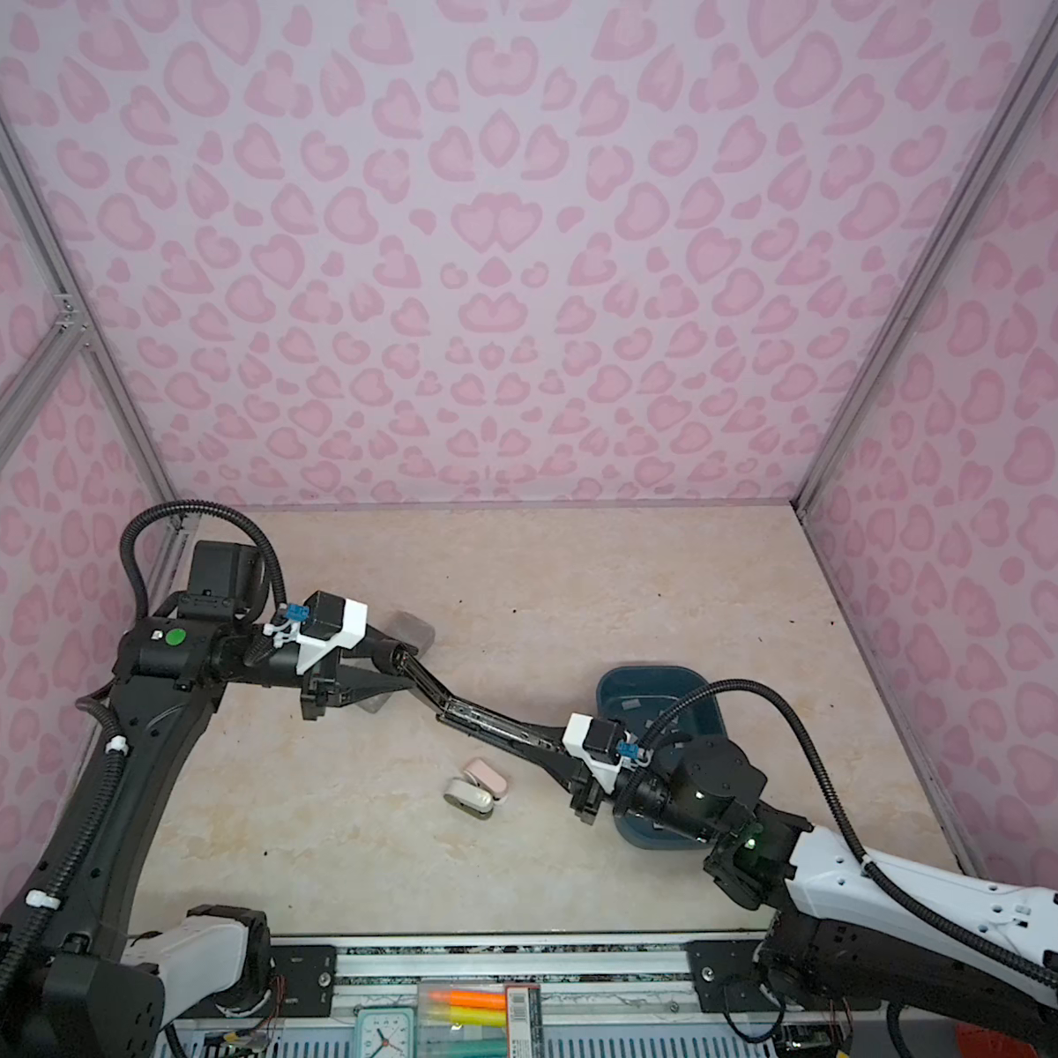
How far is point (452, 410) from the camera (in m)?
1.11
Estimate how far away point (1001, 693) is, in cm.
84.2
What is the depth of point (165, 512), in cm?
46.9
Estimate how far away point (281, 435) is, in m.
1.14
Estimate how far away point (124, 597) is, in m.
1.12
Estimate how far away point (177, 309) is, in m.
0.97
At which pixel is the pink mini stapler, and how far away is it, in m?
(483, 774), 0.877 m
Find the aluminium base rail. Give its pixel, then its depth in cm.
(681, 994), 74.0 cm
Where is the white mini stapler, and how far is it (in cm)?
(464, 795), 86.4 cm
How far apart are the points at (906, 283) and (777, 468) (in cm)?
35.7
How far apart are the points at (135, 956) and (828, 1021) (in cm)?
71.9
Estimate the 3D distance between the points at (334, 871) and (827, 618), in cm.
85.0
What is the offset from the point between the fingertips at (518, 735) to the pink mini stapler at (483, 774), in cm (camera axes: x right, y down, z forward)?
-3.0, 9.8, 17.7
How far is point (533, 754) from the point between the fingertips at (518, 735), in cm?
2.4
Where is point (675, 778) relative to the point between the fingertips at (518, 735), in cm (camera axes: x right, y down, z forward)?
13.3, 1.2, -10.0
